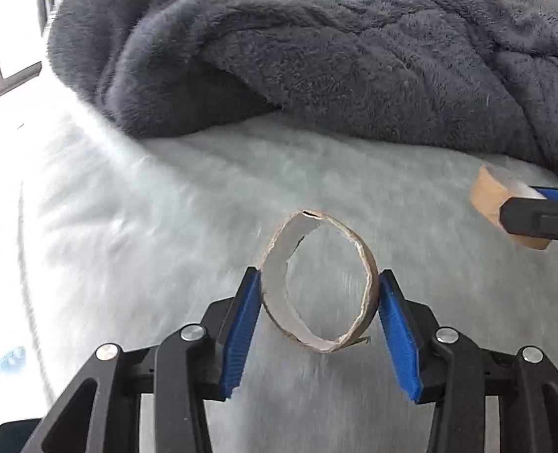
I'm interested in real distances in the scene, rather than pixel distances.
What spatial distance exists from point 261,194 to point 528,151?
0.299 m

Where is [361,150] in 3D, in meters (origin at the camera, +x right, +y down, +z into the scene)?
(0.070, -0.064, 0.246)

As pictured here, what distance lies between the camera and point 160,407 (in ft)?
0.183

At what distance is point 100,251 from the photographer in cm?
15.5

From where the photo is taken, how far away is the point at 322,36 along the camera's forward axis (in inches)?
8.13

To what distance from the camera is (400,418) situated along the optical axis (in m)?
0.101

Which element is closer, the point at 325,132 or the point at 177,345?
the point at 177,345

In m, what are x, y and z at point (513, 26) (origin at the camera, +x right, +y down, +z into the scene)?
(0.280, -0.242, 0.224)

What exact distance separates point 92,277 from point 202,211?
0.077m

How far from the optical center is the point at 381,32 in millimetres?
250

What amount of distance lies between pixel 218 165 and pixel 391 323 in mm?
168

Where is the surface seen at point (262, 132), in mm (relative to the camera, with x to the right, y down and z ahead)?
(-15, -79, 251)

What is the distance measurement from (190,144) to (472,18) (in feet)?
1.247

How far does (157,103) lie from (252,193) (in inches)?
4.10

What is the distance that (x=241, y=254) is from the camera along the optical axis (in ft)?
0.528

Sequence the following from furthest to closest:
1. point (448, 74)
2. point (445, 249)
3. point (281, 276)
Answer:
1. point (448, 74)
2. point (445, 249)
3. point (281, 276)

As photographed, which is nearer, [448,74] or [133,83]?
[133,83]

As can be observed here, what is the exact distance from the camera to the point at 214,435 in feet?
0.324

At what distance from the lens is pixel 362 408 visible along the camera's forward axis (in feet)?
0.347

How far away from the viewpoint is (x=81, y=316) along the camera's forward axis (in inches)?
5.17

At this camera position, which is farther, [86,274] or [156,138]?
[156,138]

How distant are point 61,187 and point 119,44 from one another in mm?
131

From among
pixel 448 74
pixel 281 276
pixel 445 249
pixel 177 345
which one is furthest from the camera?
pixel 448 74
